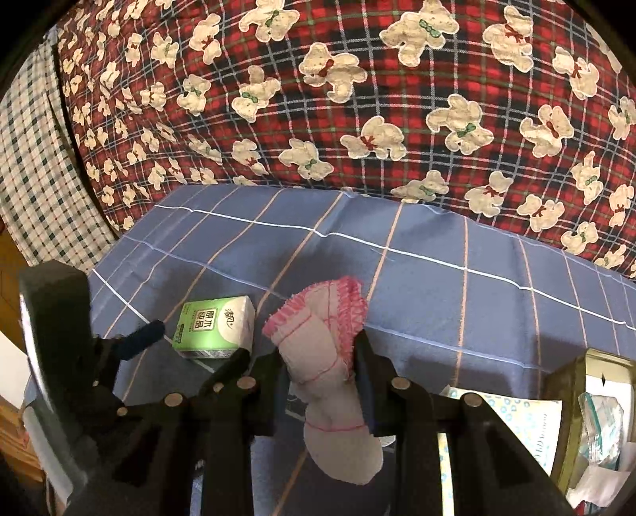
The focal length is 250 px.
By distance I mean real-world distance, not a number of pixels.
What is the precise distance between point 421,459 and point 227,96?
0.37 meters

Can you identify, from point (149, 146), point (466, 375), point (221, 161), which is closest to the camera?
point (466, 375)

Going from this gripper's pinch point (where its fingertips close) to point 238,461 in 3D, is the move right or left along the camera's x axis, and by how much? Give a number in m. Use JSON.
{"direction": "left", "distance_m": 0.021}

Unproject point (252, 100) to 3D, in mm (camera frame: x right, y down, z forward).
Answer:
(-86, -218, 242)

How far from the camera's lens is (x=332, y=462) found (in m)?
0.09

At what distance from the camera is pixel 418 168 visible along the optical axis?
0.26m

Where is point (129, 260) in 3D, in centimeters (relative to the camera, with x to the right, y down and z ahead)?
(-29.5, -1.9, 29.2)

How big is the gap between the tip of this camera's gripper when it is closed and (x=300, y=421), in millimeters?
73

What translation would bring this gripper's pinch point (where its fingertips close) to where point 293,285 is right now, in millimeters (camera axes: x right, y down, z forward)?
(-27, -25, 102)

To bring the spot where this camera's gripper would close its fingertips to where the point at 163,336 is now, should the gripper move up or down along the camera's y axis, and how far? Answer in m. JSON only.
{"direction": "down", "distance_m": 0.021}

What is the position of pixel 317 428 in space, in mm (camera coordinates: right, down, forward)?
(-2, 75, 101)

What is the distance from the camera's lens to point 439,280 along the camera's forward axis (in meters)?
0.22

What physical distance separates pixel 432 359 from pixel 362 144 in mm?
238

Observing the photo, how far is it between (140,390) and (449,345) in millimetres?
281

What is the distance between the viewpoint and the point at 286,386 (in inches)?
3.62

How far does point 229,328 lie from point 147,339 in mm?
78

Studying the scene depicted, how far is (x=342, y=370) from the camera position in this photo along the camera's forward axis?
0.10 metres

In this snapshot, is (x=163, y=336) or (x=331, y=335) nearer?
(x=331, y=335)

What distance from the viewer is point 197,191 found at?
404 mm

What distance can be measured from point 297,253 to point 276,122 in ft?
0.56

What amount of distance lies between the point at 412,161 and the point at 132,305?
381 mm

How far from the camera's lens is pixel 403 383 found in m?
0.08

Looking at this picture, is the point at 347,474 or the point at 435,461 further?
the point at 347,474

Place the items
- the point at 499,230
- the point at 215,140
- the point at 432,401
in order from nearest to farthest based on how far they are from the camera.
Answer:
1. the point at 432,401
2. the point at 499,230
3. the point at 215,140

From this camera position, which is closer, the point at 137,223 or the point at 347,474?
the point at 347,474

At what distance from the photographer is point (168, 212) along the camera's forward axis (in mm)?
371

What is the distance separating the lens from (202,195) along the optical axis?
1.278ft
